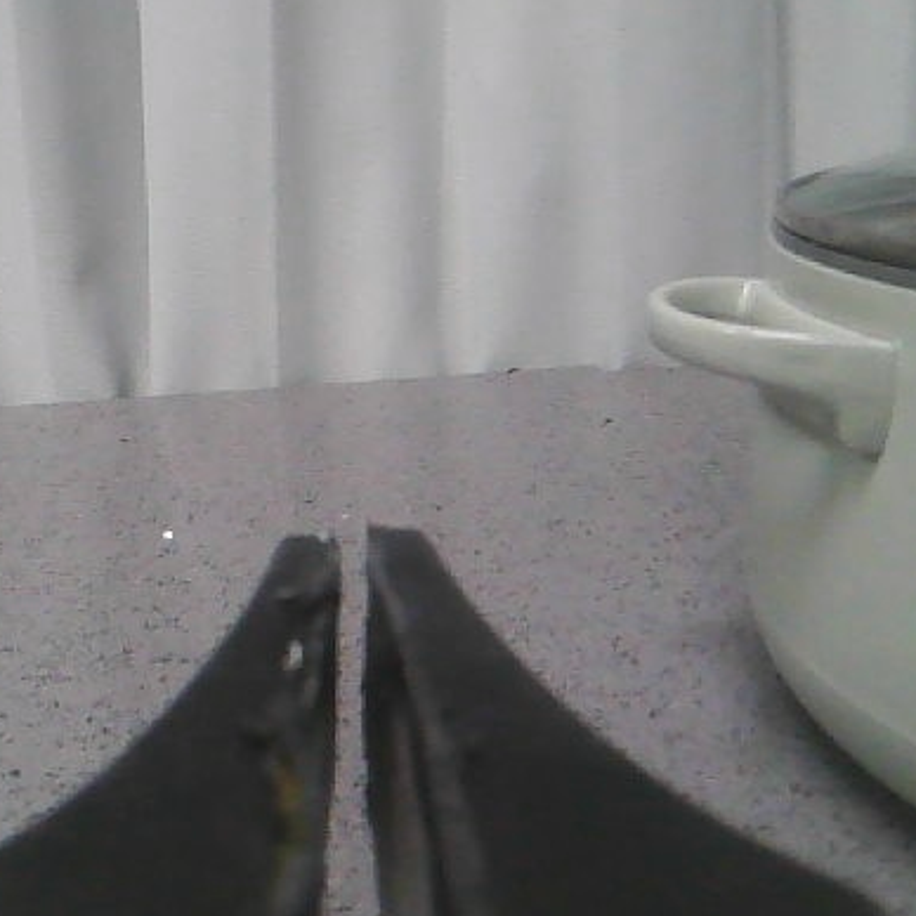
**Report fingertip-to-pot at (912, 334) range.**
17.9 cm

